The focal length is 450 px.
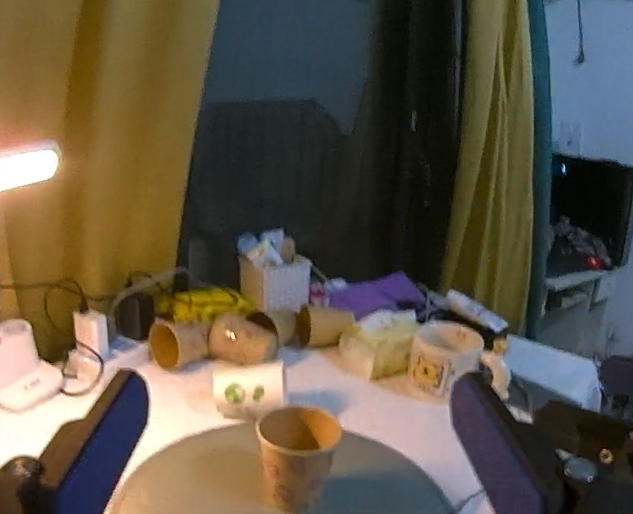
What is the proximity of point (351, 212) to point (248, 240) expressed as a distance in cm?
74.5

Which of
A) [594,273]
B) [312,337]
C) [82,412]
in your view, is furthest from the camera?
[594,273]

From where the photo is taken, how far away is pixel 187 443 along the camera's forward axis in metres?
0.436

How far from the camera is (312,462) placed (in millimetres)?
331

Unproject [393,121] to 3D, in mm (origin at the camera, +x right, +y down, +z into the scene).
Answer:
(242, -423, 1335)

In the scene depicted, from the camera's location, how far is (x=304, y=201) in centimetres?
123.3

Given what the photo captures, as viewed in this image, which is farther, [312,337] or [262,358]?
[312,337]

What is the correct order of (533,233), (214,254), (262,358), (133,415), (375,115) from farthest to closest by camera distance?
(375,115) → (533,233) → (214,254) → (262,358) → (133,415)

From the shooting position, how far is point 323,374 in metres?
0.627

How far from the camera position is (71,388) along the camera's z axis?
19.63 inches

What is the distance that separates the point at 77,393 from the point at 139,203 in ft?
0.908

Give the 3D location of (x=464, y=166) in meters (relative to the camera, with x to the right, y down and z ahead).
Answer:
(0.437, -0.266, 1.242)

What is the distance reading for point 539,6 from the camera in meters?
1.184

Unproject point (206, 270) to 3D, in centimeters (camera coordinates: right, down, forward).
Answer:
(-22.6, 2.7, 90.0)

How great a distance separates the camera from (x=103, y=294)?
582mm

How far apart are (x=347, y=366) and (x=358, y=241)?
859 mm

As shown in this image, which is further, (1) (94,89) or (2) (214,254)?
(2) (214,254)

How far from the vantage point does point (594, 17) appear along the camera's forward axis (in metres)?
1.747

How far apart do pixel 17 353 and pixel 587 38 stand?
2.557 metres

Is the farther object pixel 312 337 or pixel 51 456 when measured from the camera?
pixel 312 337

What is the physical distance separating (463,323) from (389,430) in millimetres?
316

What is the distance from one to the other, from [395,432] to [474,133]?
3.231ft

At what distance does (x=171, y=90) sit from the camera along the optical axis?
556 mm
